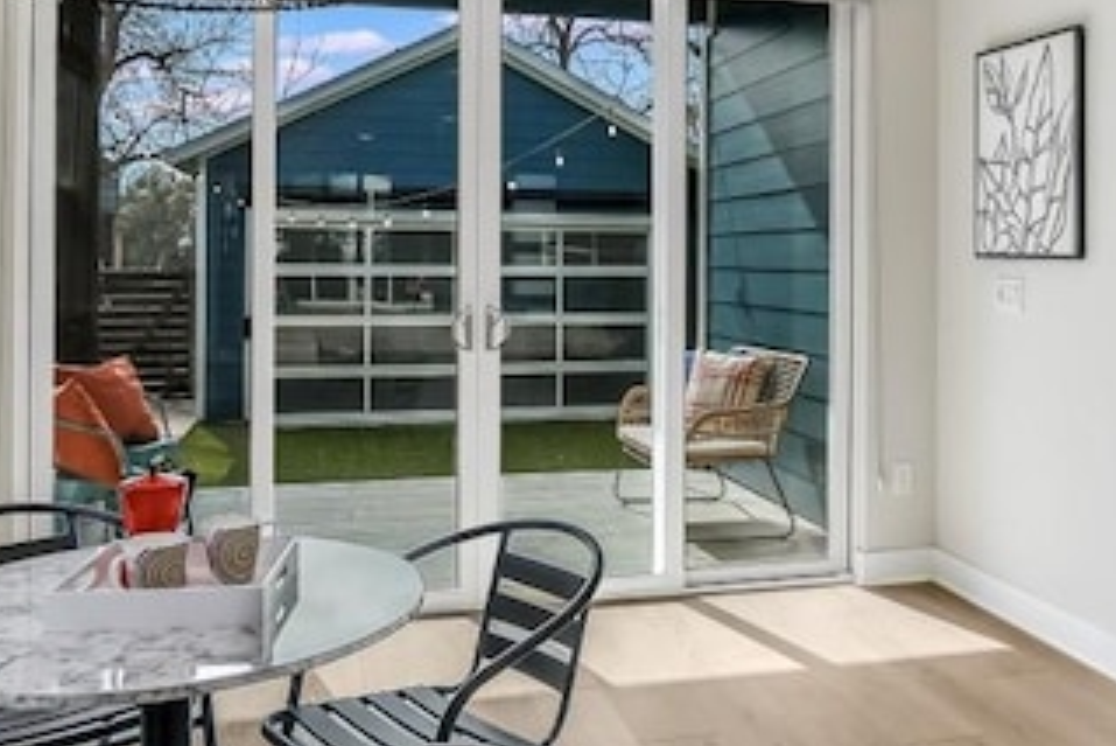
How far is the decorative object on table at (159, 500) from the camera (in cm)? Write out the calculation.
Opposite edges: (118, 503), (188, 503)
Physical span ≈ 12.6 cm
Span in the image = 188 - 118 = 70 px
Focal length ≈ 1220 px
Depth = focal length × physical span / span in the image = 1220 × 12.6 / 70 = 219.6 cm
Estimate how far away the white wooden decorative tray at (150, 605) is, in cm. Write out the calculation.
Opposite edges: (47, 594), (295, 601)
Physical span ≈ 37.1 cm
Span in the image = √((295 - 47)² + (601 - 594)²) = 248 px
Depth = focal length × physical span / span in the image = 1220 × 37.1 / 248 = 182.5 cm
